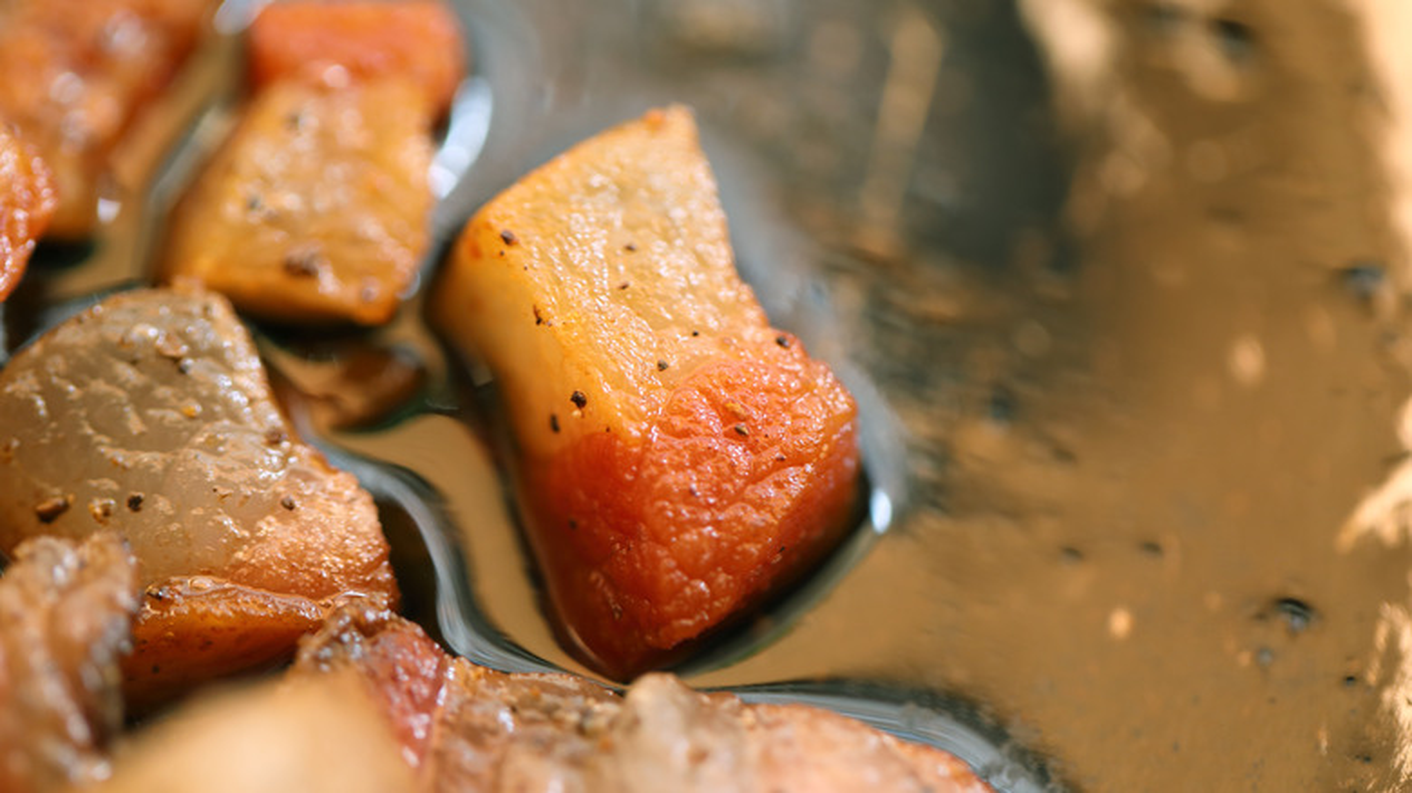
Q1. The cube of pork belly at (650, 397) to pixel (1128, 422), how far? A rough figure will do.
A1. 0.03 meters.

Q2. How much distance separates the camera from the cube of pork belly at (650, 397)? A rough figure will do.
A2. 0.08 meters.

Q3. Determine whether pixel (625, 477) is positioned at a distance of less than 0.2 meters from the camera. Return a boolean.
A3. True

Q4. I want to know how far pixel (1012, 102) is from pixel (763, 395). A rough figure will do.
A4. 0.03 meters.

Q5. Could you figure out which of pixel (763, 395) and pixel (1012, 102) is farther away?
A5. Pixel (1012, 102).

